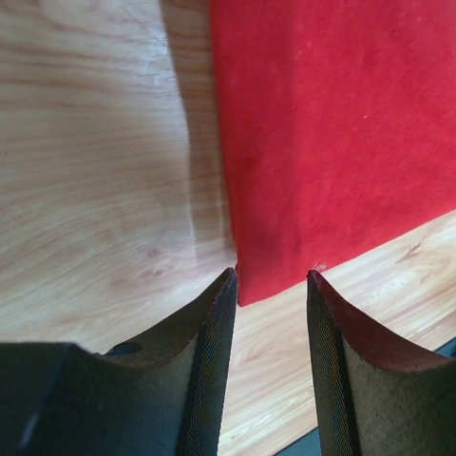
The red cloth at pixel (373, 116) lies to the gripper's right.
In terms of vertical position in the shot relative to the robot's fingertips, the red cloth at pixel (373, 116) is further up.
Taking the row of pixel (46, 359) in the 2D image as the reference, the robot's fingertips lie above it.
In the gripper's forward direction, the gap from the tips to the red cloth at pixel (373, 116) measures 5.5 centimetres.
